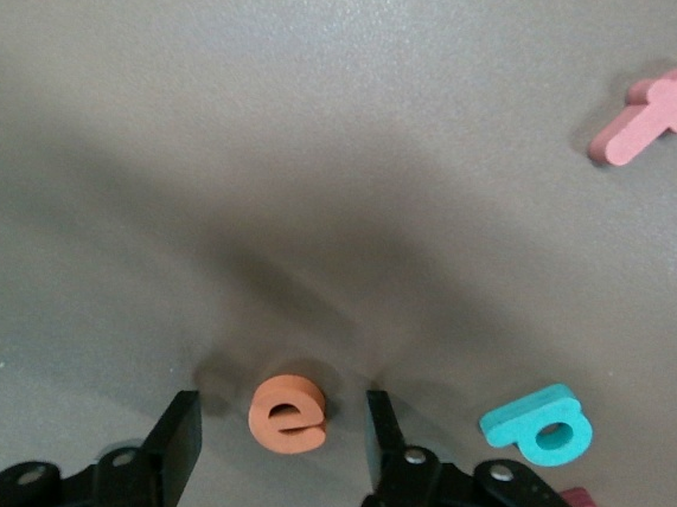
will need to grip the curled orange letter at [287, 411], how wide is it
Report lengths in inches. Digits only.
1.0
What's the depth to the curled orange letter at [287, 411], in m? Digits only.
0.150
